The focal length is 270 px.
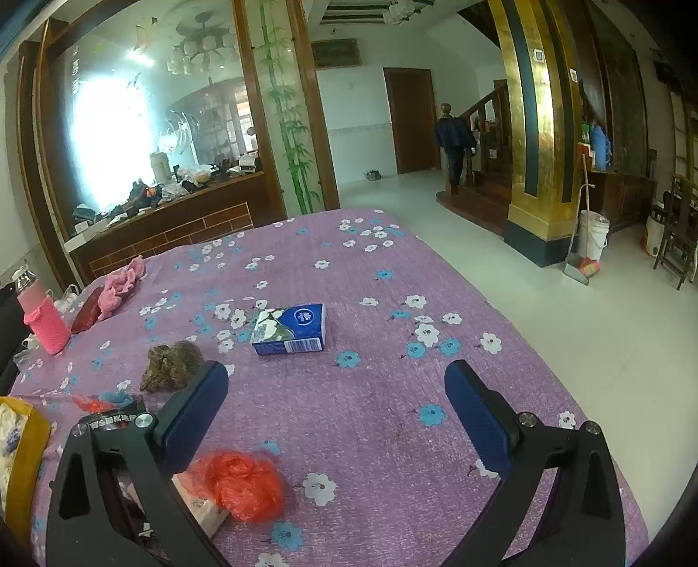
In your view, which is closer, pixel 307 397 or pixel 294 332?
pixel 307 397

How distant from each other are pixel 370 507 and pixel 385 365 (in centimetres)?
12.2

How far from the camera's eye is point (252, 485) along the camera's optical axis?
12.2 centimetres

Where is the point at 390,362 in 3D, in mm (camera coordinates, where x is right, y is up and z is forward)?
(48, -65, 224)

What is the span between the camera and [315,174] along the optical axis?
3.851 ft

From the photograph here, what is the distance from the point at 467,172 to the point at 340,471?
3146mm

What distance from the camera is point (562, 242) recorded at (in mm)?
1433

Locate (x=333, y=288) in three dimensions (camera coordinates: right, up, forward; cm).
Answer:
(-0.3, -0.2, 34.1)

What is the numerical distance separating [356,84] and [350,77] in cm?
13.8

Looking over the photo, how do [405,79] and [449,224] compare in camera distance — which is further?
[405,79]

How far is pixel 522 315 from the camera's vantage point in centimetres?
122.1

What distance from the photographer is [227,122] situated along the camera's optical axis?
979 millimetres

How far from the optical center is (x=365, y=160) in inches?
152.62

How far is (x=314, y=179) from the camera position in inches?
46.71

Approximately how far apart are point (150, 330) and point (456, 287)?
0.41 meters

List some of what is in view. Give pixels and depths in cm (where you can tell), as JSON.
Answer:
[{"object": "person", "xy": [454, 144], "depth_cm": 226.2}, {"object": "pink cloth", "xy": [122, 281], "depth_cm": 43.3}, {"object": "dark red pouch", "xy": [87, 310]}, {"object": "red plastic bag", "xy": [247, 484], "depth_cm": 12.2}, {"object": "blue tissue pack", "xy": [290, 329], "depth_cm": 25.5}, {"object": "pink knit sleeve", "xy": [44, 321]}]

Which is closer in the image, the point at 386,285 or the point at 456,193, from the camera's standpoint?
the point at 386,285

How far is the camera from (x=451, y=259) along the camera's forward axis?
180.4 cm
